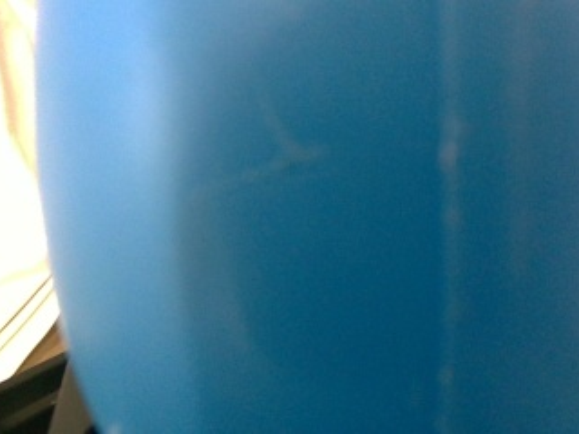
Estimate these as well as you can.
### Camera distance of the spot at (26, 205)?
28.6 cm.

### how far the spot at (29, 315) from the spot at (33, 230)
6.2 cm.

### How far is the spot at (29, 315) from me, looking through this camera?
27.1 cm.

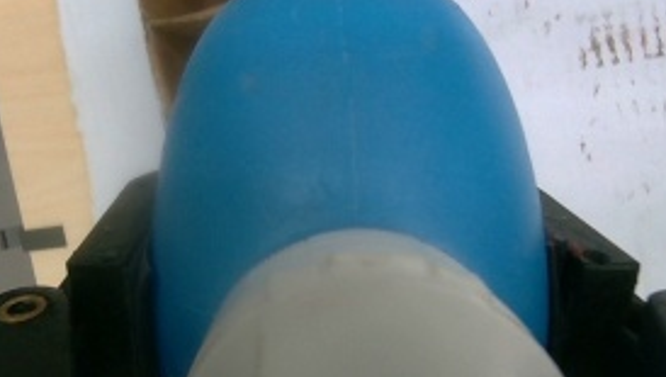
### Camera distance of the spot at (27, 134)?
45.9 cm.

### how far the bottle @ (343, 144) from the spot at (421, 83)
1.6 cm.

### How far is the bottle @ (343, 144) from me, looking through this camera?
7.5 cm.

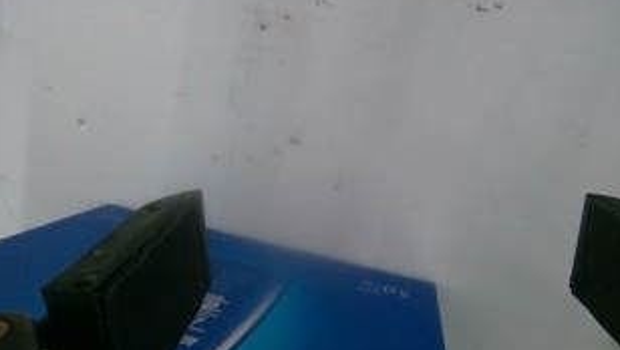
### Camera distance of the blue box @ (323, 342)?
20.7 cm.

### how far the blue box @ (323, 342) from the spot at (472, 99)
17.2 cm.

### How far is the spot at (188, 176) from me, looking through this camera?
31.8 cm.

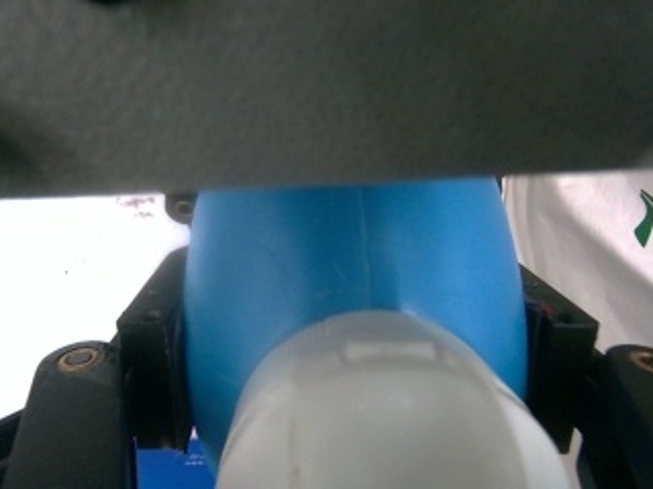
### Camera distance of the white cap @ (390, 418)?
5.2 cm.

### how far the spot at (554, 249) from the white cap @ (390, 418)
41.9 cm.

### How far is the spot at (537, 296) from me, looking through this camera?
8.6 cm.

